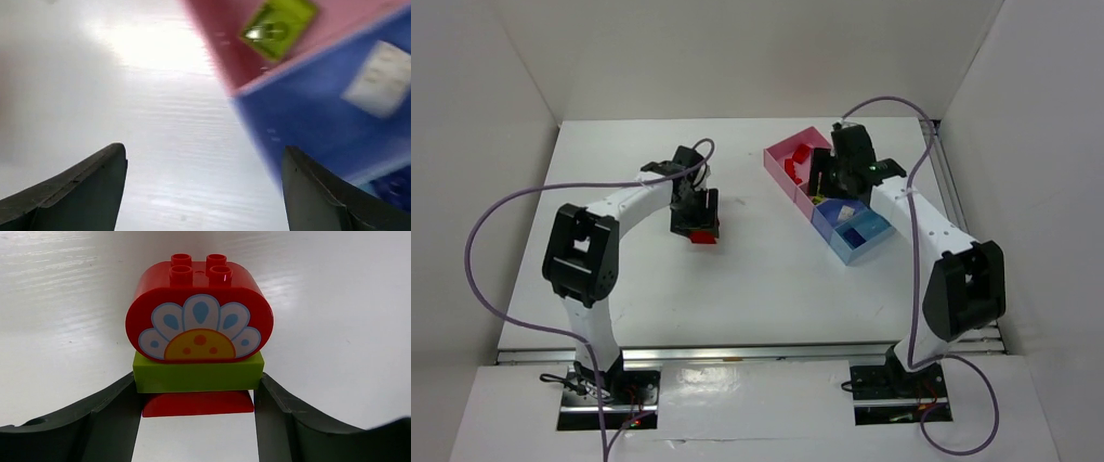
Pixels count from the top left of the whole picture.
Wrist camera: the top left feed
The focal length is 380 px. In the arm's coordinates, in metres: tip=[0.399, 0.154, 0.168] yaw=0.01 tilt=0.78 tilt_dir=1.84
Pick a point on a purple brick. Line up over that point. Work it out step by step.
Purple brick: at (408, 188)
Spot straight below the gripper: (239, 121)
Error right in the picture: about 0.109 m
Error up in the picture: about -0.055 m
Picture right, in the arm's axes = (cos(yaw), sin(yaw)) = (cos(0.01), sin(0.01)) = (1.000, 0.010)
Picture up, in the arm's axes = (-sin(yaw), cos(yaw)) = (-0.010, 1.000)
Move = error right * picture right + error up * picture up = 0.109 * (1.000, 0.010) + (-0.055) * (-0.010, 1.000) = (0.110, -0.054) m
Goal = tip + move = (0.399, 0.154) + (0.110, -0.054) = (0.509, 0.100) m
Length of the move = sqrt(0.110^2 + (-0.054)^2) = 0.123 m
Lined up before the move (within 0.02 m)? 0.123 >= 0.02, so no
